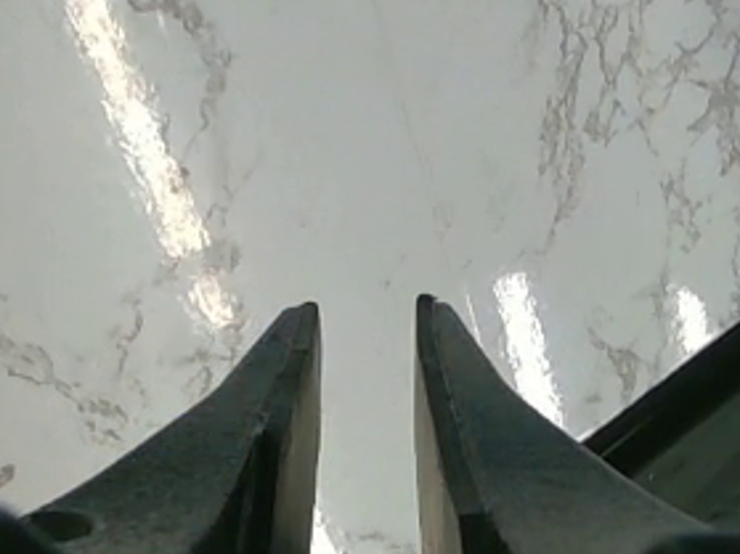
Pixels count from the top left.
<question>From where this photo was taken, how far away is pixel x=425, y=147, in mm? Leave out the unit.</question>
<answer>361</answer>
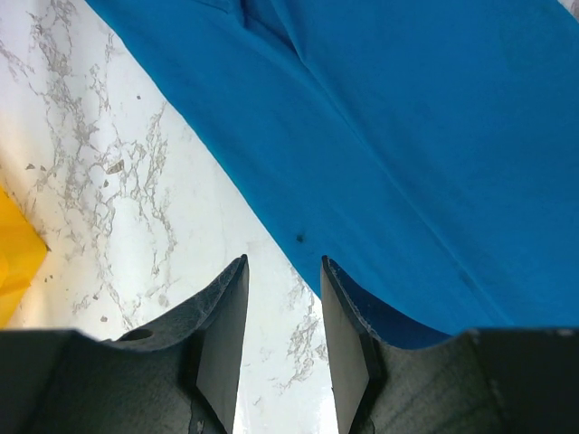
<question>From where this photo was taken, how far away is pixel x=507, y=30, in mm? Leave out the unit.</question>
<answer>198</answer>
